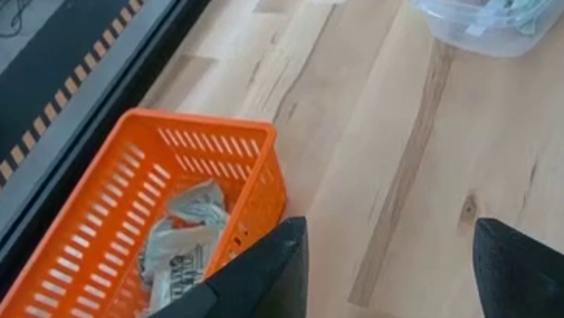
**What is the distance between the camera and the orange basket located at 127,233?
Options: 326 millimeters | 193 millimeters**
326 millimeters

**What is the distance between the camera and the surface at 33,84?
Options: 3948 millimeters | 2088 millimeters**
2088 millimeters

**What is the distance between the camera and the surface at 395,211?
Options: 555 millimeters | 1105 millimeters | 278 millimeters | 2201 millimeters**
278 millimeters

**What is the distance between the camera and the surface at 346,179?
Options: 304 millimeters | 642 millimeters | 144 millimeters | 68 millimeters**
304 millimeters

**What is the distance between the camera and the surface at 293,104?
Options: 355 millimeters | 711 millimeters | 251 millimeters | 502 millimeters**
355 millimeters

